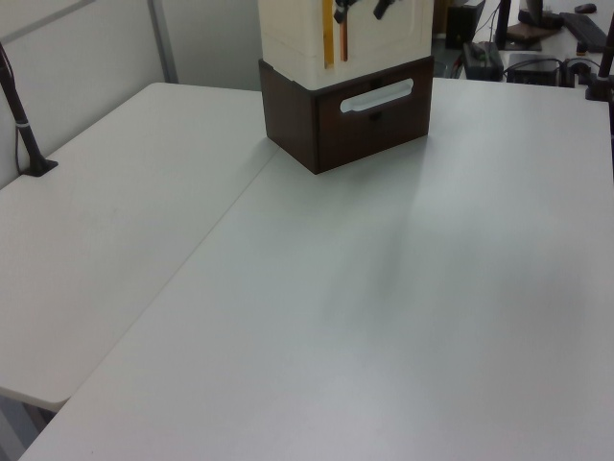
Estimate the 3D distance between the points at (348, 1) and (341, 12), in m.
0.029
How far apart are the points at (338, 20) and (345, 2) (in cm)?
4.4
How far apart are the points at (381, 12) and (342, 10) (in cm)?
9.5
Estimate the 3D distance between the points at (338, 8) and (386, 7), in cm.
10.2
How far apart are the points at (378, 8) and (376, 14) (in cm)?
1.3
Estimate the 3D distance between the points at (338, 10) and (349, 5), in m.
0.025
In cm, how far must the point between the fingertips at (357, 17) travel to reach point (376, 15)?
4.3
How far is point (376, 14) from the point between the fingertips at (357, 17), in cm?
4.3
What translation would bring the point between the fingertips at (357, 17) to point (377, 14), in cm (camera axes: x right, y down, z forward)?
3.9, -1.1, 1.6
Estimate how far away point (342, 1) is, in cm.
100.2
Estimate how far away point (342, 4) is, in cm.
100.9
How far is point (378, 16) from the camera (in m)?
1.098
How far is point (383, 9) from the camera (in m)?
1.082
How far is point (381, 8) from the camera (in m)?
1.085
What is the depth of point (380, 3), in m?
1.084
